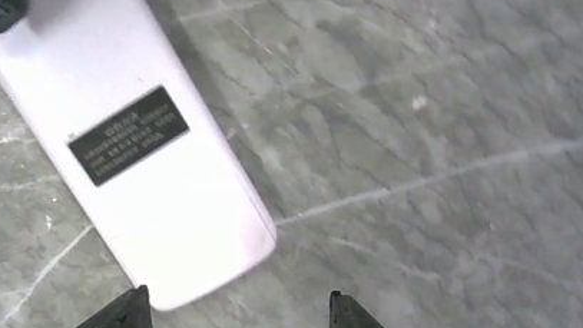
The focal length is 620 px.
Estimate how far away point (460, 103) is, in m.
0.226
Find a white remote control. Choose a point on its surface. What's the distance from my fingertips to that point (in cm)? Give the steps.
Where the fingertips would meet: at (237, 304), depth ≈ 14.9 cm
White remote control: at (83, 63), depth ≈ 19.7 cm
Forward = object depth − fingertip depth = 19.7 − 14.9 = 4.8 cm
Right of the fingertips ≈ -5.1 cm
Down from the fingertips ≈ -7.0 cm
Straight-line distance = √(forward² + right² + down²) = √(4.8² + (-5.1)² + (-7.0)²) = 9.9 cm
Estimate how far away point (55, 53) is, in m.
0.195
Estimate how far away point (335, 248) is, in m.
0.237
